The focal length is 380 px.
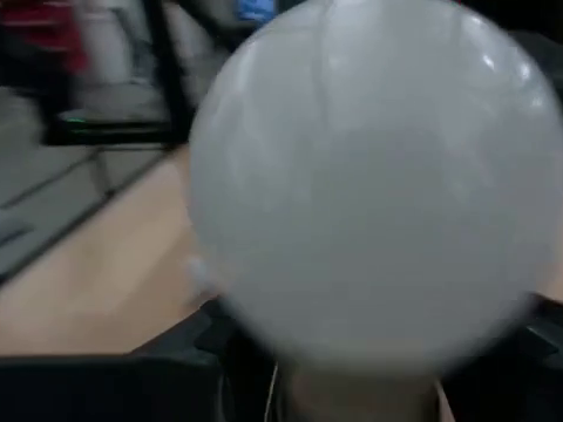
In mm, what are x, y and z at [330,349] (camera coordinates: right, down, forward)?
(8, 22, 61)

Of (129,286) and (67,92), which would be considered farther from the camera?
(67,92)

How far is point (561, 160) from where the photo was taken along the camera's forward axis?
0.187 feet

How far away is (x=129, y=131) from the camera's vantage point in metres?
0.641

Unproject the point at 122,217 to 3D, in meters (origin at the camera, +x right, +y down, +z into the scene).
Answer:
(-0.173, 0.007, 0.438)

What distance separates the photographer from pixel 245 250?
63 mm

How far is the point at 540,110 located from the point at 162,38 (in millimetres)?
582

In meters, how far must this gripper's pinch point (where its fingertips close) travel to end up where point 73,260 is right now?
0.341

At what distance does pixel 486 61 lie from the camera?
0.059 meters

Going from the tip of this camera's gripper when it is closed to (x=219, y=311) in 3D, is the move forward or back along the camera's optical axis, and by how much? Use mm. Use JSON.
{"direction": "back", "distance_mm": 32}

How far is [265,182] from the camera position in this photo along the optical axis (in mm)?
61

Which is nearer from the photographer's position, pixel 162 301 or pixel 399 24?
pixel 399 24

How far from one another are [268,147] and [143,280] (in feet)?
0.981

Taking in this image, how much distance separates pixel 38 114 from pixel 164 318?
0.550 meters

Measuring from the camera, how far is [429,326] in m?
0.059

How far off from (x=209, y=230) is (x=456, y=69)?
1.89 inches

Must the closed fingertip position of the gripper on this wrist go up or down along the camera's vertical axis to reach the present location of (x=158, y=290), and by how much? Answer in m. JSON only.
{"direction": "down", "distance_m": 0.044}

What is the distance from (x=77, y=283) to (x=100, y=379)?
34.2 cm

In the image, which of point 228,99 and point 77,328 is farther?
point 77,328

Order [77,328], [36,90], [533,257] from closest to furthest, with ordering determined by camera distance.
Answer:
[533,257] → [77,328] → [36,90]

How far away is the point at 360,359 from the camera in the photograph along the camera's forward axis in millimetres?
60

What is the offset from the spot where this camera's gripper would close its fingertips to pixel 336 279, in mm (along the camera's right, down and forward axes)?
(-12, -9, -49)

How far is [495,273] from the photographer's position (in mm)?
56

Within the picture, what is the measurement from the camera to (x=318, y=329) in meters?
0.061

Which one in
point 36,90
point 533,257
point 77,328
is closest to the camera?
point 533,257

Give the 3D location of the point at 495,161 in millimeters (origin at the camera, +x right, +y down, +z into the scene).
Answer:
(33, -8, 56)
